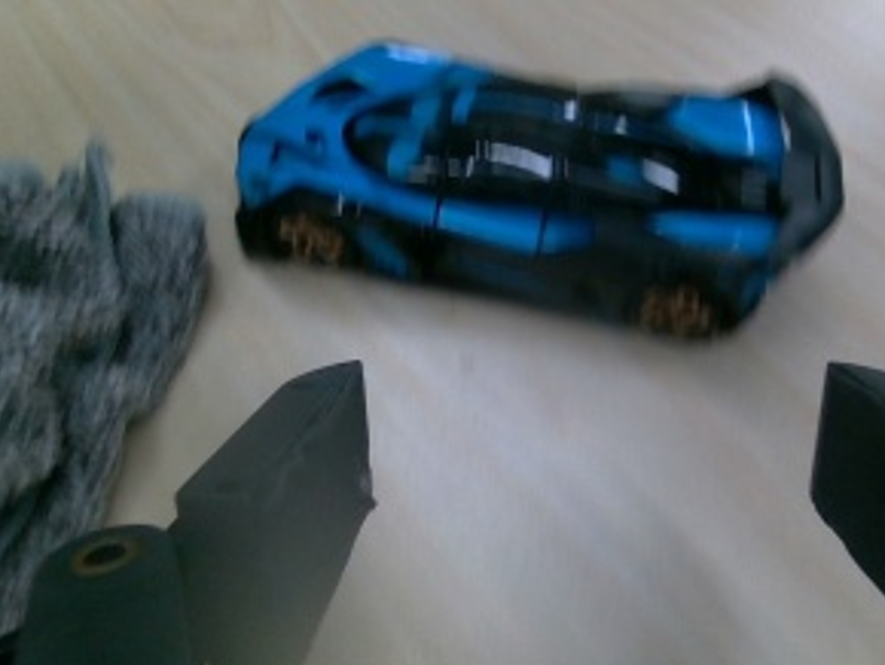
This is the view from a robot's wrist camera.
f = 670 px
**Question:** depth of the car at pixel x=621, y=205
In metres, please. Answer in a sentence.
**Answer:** The car at pixel x=621, y=205 appears at a camera distance of 0.15 metres.

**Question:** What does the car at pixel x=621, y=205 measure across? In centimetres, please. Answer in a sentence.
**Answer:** The real-world width of the car at pixel x=621, y=205 is close to 6 centimetres.

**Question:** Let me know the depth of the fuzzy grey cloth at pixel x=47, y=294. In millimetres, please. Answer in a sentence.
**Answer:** Looking through the camera, the fuzzy grey cloth at pixel x=47, y=294 is about 128 millimetres away.

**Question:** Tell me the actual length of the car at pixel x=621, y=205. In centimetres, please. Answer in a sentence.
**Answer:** The estimated length of the car at pixel x=621, y=205 is 14 centimetres.

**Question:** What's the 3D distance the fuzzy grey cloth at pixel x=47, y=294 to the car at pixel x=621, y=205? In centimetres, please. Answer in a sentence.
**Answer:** The vector from the fuzzy grey cloth at pixel x=47, y=294 to the car at pixel x=621, y=205 has a length of 12 centimetres.

